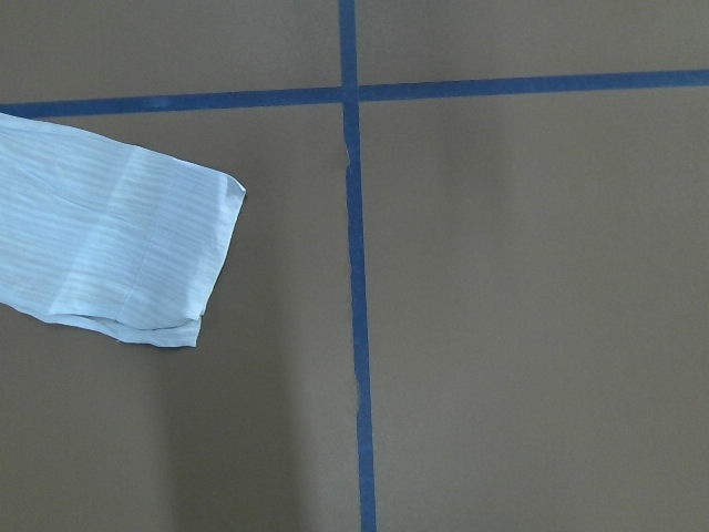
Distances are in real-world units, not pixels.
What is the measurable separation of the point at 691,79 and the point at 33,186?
42.8cm

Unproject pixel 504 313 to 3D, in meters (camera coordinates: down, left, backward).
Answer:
(0.032, -0.097, -0.334)

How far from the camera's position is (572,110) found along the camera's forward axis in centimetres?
32.7

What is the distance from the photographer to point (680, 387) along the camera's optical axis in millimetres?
336

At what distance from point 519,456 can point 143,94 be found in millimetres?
338

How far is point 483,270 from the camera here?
0.333 m

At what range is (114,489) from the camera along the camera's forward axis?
33.9 centimetres

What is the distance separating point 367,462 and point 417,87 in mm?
246

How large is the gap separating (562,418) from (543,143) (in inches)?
7.07

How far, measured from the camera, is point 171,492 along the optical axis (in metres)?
0.338

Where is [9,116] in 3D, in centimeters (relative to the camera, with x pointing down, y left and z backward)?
(-9.5, 22.2, -32.7)

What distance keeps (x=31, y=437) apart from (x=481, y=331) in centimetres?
30.5

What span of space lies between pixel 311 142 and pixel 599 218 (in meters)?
0.192

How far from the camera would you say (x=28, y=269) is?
332mm

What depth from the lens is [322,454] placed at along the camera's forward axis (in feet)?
1.107

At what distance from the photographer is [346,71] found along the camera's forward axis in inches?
12.81

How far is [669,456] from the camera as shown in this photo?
336 millimetres

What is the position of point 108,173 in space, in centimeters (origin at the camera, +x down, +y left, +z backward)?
(-5.8, 15.9, -32.9)
